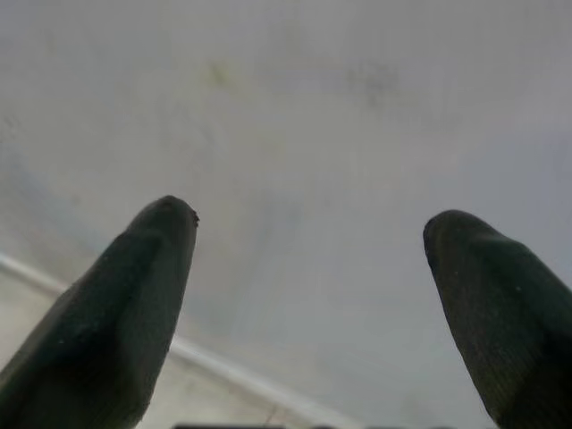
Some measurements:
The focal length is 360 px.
The range from the camera to the spot at pixel column 333, row 228 is 23.1cm.
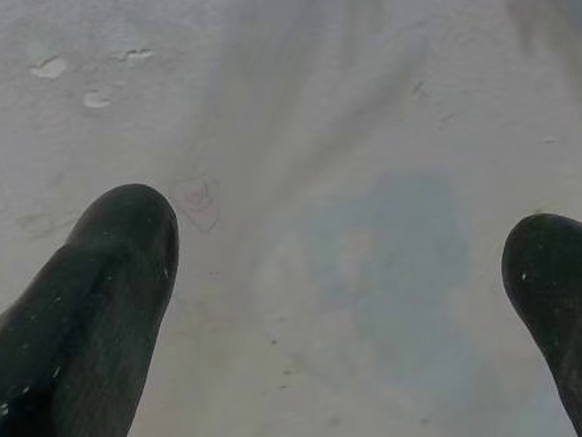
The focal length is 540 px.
The range from the camera to the spot at pixel column 359, row 433 is 50.7cm.
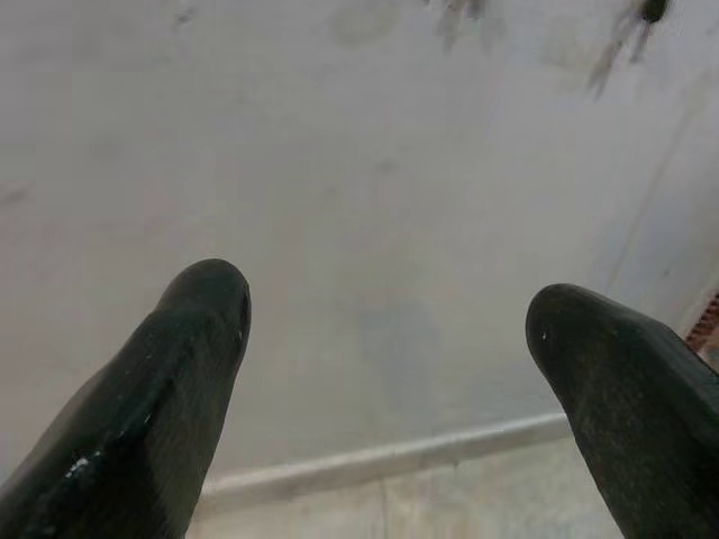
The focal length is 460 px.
The range from the camera to the spot at pixel column 215, row 16 is 44.0cm.
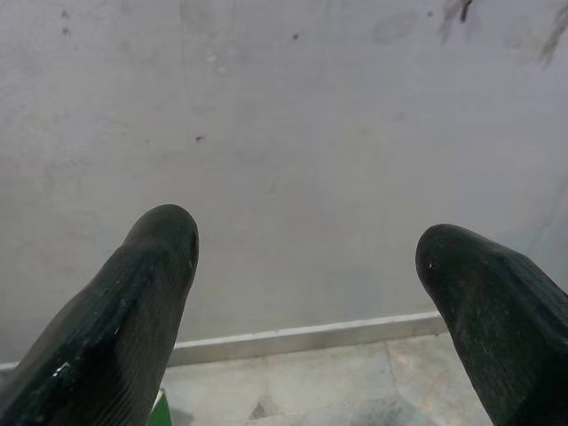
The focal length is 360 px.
The range from the camera to the spot at pixel column 29, row 260 is 77.9cm.
